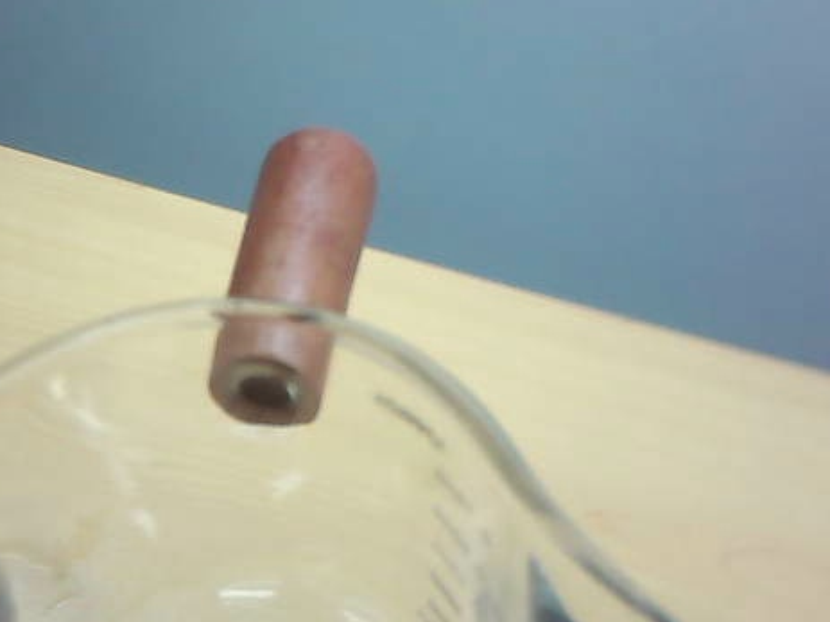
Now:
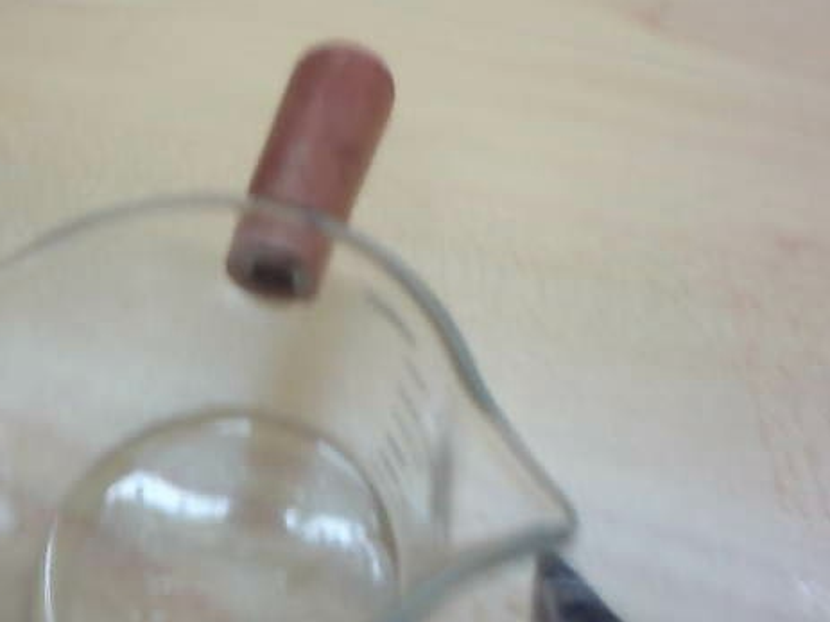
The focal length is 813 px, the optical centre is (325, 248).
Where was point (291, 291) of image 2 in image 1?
moved
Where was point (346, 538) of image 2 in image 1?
out of view
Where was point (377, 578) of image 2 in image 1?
out of view
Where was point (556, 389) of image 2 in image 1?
out of view
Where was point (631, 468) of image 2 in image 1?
out of view
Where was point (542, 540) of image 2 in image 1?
out of view
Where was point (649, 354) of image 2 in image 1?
out of view
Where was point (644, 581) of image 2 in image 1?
out of view
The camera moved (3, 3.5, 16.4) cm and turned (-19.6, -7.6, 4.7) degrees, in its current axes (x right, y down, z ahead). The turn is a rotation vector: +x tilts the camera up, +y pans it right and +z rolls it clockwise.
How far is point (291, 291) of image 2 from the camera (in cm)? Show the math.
In image 1: it moved, so can't triangulate
Estimated depth: about 11.4 cm
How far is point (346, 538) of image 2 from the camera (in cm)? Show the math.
In image 1: out of view, so can't triangulate
Estimated depth: about 12.9 cm
